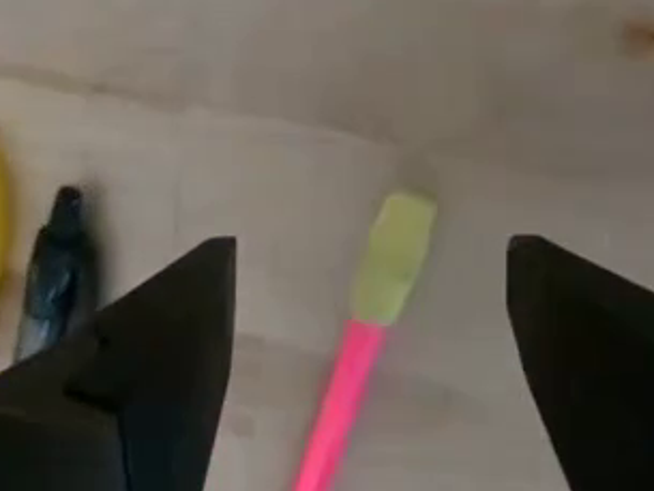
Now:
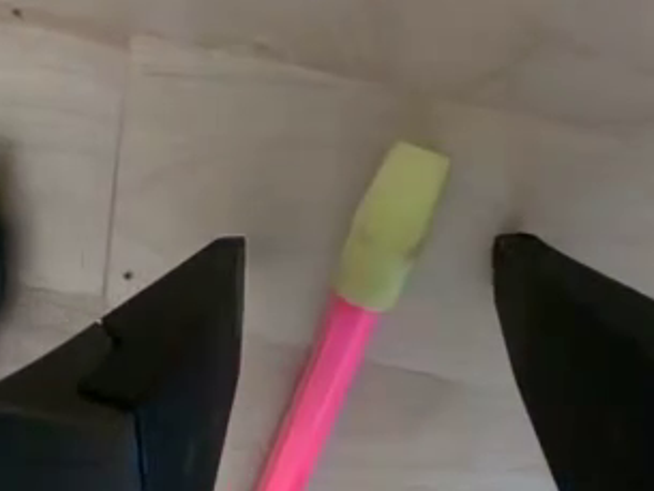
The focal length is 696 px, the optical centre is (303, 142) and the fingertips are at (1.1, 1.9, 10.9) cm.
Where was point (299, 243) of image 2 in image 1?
[320, 269]
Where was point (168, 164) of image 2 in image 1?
[216, 203]
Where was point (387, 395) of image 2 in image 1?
[401, 401]
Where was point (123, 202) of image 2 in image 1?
[183, 232]
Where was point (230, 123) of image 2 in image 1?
[261, 171]
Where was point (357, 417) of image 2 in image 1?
[380, 413]
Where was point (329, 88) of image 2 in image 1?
[335, 144]
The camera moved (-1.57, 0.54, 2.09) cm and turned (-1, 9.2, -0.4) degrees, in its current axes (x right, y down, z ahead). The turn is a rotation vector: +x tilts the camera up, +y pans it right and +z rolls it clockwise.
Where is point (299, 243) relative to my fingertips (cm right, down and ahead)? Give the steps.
Match in image 1: (320, 269)
Lens distortion: small
Corrected for the turn = (320, 269) rotated by (1, -9.2, 0.4) degrees = (207, 257)
Shift in x = 207 - 299 = -92 px
Pixels from centre = 207 - 303 = -96 px
Depth = (focal length * move right - pixels from centre * move ahead) / shift = (696 * (-1.57) - (-96) * 2.09) / (-92) = (-1092.72 - (-200.64)) / (-92) = -892.08 / (-92) = 9.7 cm
Right of the camera = (x - centre x) * depth / focal length = (299 - 303) * 9.7 / 696 = -0.1 cm
Down from the camera = (y - centre y) * depth / focal length = (243 - 142) * 9.7 / 696 = 1.4 cm
Offset = (right, down, depth) - fingertips = (-0.1, 1.4, 9.7) - (1.1, 1.9, 10.9) = (-1.2, -0.5, -1.2) cm
Between the fingers? yes
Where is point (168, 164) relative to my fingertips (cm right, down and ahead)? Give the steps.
Match in image 1: (216, 203)
Lens distortion: small
Corrected for the turn = (216, 203) rotated by (1, -9.2, 0.4) degrees = (99, 192)
Shift in x = 99 - 168 = -69 px
Pixels from centre = 99 - 303 = -204 px
Depth = (focal length * move right - pixels from centre * move ahead) / shift = (696 * (-1.57) - (-204) * 2.09) / (-69) = (-1092.72 - (-426.36)) / (-69) = -666.36 / (-69) = 9.7 cm
Right of the camera = (x - centre x) * depth / focal length = (168 - 303) * 9.7 / 696 = -1.9 cm
Down from the camera = (y - centre y) * depth / focal length = (164 - 142) * 9.7 / 696 = 0.3 cm
Offset = (right, down, depth) - fingertips = (-1.9, 0.3, 9.7) - (1.1, 1.9, 10.9) = (-3.0, -1.6, -1.2) cm
Between the fingers? no
